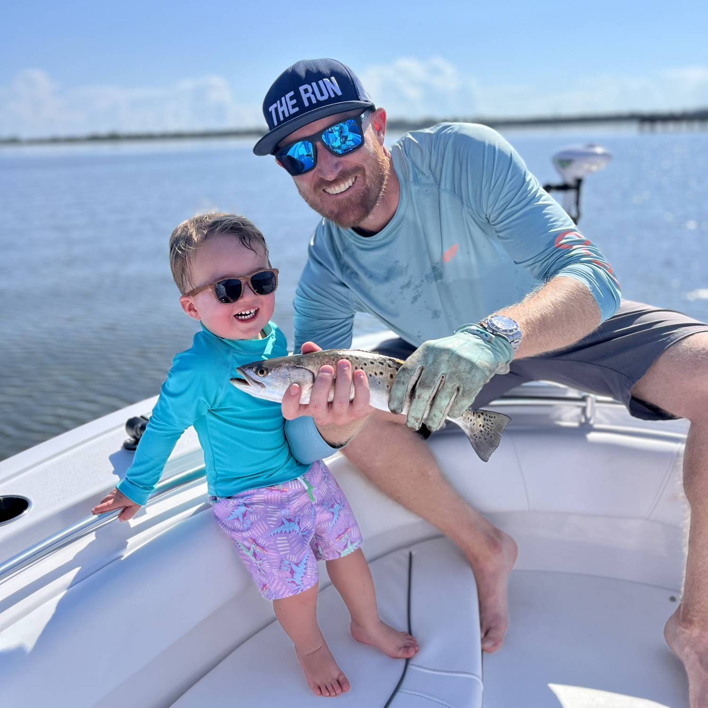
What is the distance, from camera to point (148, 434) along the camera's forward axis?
2.06m

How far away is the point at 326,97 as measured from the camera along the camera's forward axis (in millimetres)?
2420

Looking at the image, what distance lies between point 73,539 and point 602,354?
194 centimetres

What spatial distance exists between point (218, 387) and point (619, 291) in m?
1.39

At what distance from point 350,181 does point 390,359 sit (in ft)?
2.97

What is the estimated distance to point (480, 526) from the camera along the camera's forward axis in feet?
8.56

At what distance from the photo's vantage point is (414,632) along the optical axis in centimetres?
229

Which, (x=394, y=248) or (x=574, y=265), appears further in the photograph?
(x=394, y=248)

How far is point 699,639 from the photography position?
82.7 inches

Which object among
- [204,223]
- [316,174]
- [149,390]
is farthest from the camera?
[149,390]

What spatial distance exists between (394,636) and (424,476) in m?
0.63

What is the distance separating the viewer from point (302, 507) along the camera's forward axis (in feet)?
7.09

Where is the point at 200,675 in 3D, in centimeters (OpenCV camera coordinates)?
(-51, 108, 222)

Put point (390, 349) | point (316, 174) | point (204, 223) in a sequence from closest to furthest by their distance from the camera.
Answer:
1. point (204, 223)
2. point (316, 174)
3. point (390, 349)

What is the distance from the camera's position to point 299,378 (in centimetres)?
186

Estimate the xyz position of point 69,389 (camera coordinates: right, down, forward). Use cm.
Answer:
(-321, 40, 748)

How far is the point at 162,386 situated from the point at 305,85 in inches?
48.2

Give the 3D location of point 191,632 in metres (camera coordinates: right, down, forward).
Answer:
(-0.53, 0.91, 2.17)

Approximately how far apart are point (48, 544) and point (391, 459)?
1217 mm

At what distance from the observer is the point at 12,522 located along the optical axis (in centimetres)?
220

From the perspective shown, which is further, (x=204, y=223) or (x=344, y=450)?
(x=344, y=450)

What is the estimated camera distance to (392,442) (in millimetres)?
2572

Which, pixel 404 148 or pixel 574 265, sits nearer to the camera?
pixel 574 265
